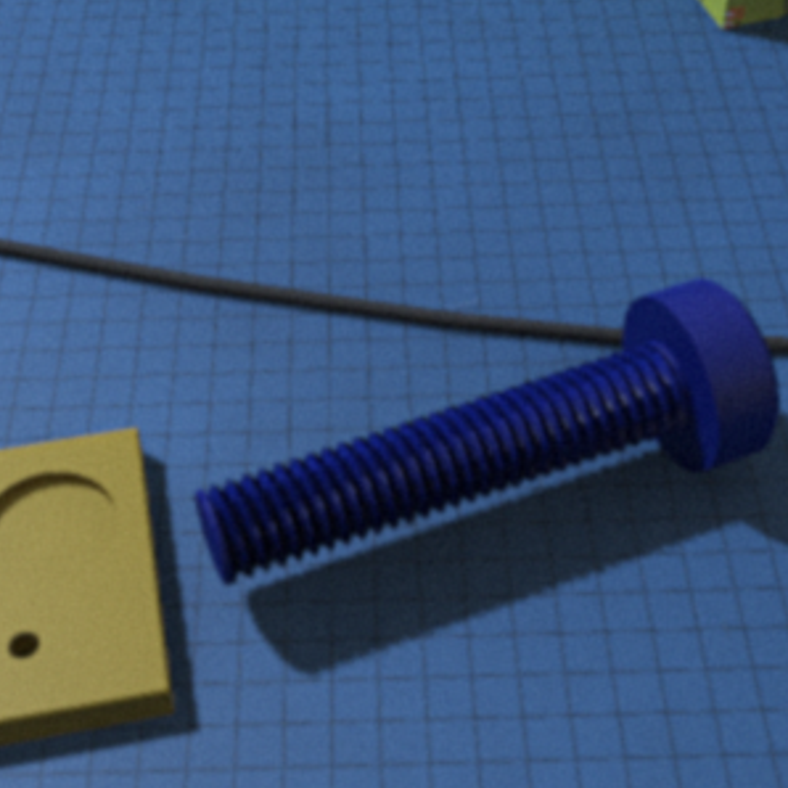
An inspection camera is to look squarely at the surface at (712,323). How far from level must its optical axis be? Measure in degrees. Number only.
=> 81
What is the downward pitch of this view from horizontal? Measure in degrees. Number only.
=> 49
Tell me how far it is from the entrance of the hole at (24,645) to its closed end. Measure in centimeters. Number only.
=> 0.6
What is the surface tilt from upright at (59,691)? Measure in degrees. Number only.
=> 90
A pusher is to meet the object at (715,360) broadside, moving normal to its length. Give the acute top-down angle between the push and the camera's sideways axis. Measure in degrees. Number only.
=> 68
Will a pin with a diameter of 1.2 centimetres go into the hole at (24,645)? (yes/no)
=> no
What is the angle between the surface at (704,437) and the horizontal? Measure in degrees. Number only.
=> 90
